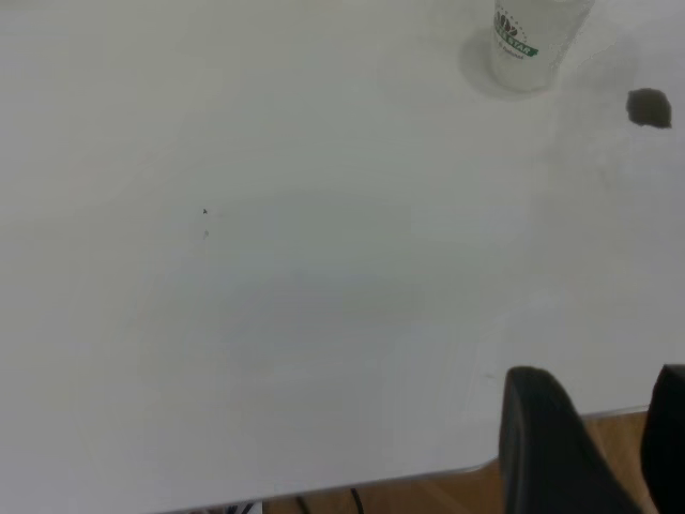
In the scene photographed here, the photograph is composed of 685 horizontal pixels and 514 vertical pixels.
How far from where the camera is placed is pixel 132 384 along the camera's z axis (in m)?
0.48

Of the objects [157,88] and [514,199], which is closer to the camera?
[514,199]

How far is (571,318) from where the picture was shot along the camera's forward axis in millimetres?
498

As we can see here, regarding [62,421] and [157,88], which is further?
[157,88]

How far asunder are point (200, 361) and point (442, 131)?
28.4 cm

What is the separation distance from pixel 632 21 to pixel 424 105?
0.22 meters

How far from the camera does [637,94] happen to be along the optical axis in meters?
0.59

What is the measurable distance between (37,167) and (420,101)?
339mm

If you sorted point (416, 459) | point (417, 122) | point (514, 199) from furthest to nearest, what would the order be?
point (417, 122), point (514, 199), point (416, 459)

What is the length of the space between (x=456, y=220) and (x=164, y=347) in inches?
9.91

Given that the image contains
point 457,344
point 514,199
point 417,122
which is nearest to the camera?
point 457,344

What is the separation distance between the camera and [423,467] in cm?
45.3

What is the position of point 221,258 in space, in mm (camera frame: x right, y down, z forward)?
(-104, -5, 528)

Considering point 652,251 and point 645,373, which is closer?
point 645,373

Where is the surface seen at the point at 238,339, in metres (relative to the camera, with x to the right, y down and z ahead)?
(-0.085, 0.057, 0.498)

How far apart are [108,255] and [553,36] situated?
394mm

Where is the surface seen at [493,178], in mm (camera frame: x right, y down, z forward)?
(122, -73, 555)

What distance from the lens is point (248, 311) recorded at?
0.51m

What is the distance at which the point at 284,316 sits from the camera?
1.657ft

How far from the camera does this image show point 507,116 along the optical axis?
0.58 m

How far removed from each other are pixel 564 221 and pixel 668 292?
0.09 metres

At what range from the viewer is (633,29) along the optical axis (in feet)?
2.04

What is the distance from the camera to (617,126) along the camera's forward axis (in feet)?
1.88
